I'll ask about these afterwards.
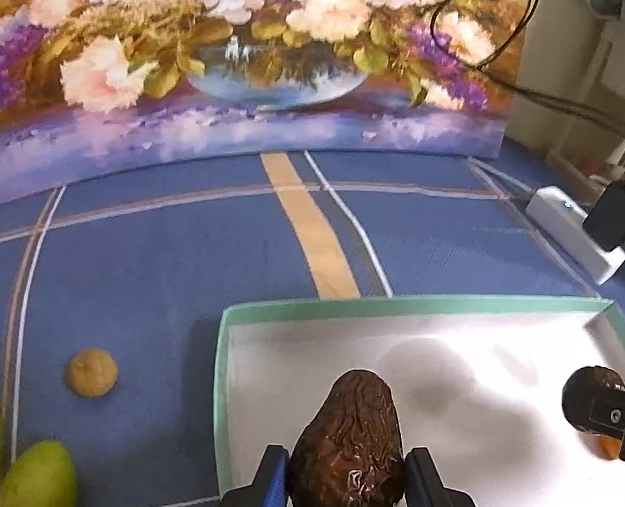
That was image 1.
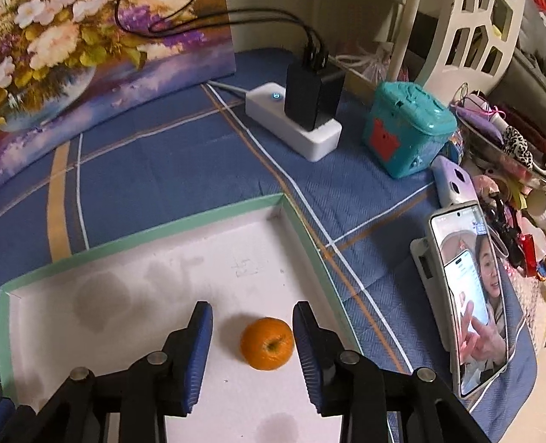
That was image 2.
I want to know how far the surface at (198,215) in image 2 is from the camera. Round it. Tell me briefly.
Roughly 0.19 meters from the viewpoint.
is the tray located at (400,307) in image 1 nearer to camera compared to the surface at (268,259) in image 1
yes
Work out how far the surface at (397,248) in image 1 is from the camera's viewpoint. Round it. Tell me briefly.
0.28 meters.
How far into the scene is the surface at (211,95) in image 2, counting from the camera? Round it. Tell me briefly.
0.33 meters, roughly.
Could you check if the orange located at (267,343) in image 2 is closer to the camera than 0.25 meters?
yes
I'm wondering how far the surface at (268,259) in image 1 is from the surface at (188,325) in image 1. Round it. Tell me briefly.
About 0.07 meters apart.
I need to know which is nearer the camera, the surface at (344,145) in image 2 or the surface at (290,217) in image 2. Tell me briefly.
The surface at (290,217) in image 2 is closer.
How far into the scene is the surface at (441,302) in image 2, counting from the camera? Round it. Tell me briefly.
Maybe 0.19 meters.
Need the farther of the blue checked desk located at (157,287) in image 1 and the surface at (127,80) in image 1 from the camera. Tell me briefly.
The surface at (127,80) in image 1 lies farther out.
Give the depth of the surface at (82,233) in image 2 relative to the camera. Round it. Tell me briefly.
Looks like 0.20 meters.
